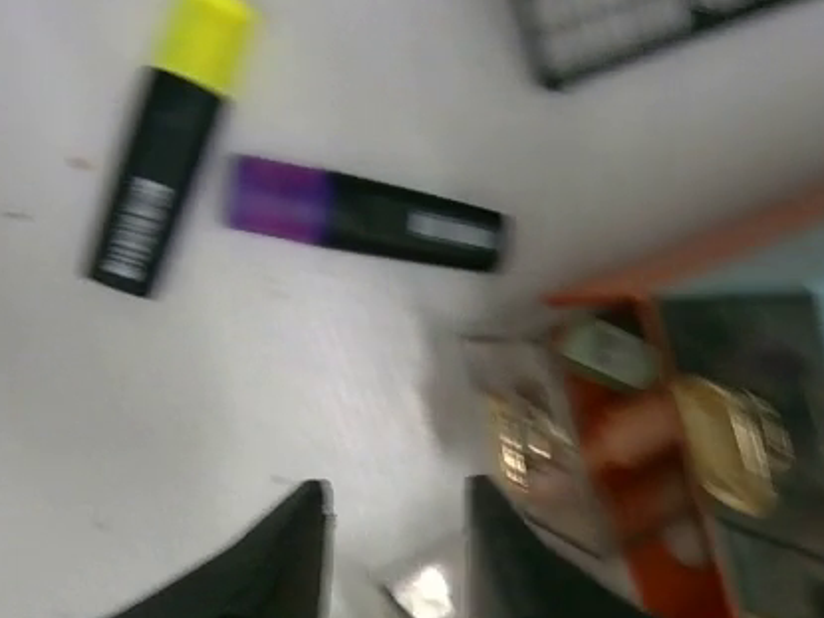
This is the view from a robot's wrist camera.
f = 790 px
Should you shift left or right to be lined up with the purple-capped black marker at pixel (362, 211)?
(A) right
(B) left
B
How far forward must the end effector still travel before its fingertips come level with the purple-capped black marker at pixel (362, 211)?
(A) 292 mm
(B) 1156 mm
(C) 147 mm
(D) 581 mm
C
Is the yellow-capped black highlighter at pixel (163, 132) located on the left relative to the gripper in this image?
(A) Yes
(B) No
A
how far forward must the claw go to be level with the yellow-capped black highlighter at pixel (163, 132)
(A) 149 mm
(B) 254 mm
A
